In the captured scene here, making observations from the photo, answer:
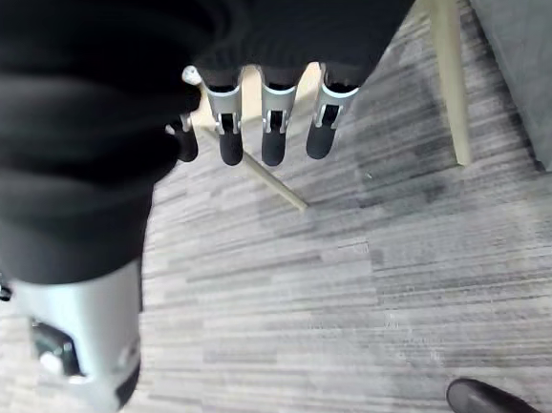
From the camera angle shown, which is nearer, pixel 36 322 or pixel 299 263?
pixel 36 322

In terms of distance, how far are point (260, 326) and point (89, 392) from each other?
645 mm

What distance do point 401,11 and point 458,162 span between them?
582 mm

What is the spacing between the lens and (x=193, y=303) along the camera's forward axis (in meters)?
0.789

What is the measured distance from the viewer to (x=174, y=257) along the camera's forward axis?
0.874 meters

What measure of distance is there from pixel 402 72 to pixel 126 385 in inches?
30.04

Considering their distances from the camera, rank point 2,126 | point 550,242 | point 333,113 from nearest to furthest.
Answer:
point 2,126 → point 333,113 → point 550,242

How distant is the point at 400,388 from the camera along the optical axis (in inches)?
20.54

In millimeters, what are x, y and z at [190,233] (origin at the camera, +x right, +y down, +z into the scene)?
(-252, 80, 871)

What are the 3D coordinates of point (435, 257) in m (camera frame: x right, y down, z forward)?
(0.290, 0.093, 0.546)

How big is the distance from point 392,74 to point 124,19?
75.2 centimetres

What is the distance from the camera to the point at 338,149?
0.711m

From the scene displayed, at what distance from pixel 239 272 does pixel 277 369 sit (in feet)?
0.791

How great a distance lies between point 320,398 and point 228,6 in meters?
0.674

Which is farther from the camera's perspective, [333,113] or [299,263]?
[299,263]

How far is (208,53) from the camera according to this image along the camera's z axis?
0.068 m

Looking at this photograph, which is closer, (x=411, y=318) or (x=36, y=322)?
(x=36, y=322)

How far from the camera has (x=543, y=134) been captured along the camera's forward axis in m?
0.445

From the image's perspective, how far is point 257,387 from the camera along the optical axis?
2.113ft

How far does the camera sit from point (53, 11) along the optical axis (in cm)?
4.2

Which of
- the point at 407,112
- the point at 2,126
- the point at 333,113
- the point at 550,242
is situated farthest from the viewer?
the point at 407,112

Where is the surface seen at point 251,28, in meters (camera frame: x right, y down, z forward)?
(-0.005, -0.037, 0.064)

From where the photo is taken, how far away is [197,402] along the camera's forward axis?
703 mm
